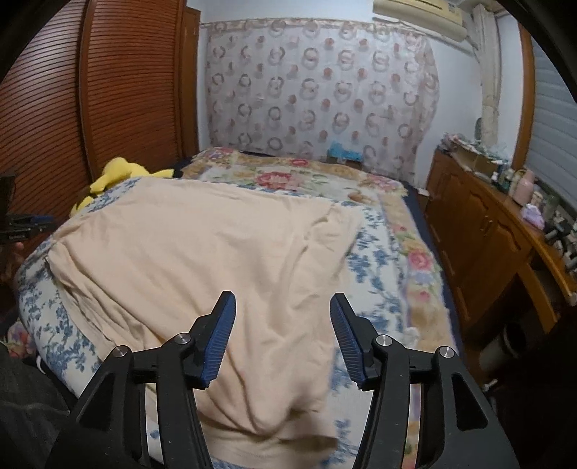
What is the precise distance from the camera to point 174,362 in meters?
0.06

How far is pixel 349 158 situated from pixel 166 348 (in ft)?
6.67

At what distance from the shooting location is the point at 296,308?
0.700 feet

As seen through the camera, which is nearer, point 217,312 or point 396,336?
point 217,312

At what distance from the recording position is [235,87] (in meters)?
1.84

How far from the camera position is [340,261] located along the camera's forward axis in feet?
0.89

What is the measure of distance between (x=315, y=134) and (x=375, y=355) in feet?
7.15

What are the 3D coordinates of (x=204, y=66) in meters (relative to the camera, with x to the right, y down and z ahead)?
(-0.832, -1.853, 1.736)

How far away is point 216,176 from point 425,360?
1.31 metres

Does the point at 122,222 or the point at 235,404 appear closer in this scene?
the point at 235,404

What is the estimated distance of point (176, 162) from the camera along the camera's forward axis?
1351mm

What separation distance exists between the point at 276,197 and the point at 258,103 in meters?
1.96

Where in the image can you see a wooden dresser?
(487, 234)

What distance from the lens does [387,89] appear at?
4.897 feet

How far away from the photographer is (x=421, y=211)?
3.641ft

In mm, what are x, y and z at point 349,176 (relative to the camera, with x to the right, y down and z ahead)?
(425, -392, 1317)

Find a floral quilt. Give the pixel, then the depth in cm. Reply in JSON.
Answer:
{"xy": [289, 180], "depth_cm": 122.5}

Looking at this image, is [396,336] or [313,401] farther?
[396,336]

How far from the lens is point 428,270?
2.229ft
